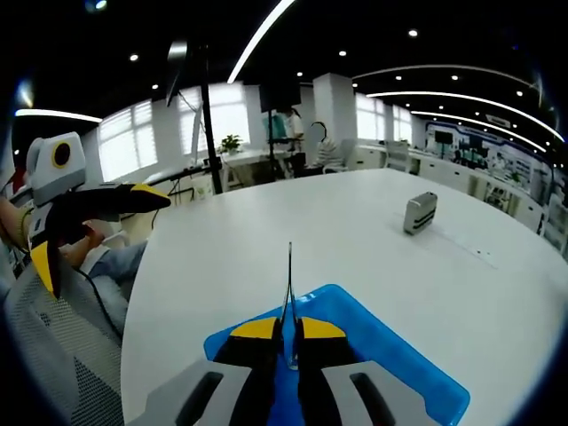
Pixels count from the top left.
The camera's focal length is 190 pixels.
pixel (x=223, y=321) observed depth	182 mm
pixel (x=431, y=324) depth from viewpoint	142 mm
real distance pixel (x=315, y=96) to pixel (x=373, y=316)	4286 mm
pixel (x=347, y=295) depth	143 mm
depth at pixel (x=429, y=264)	230 mm
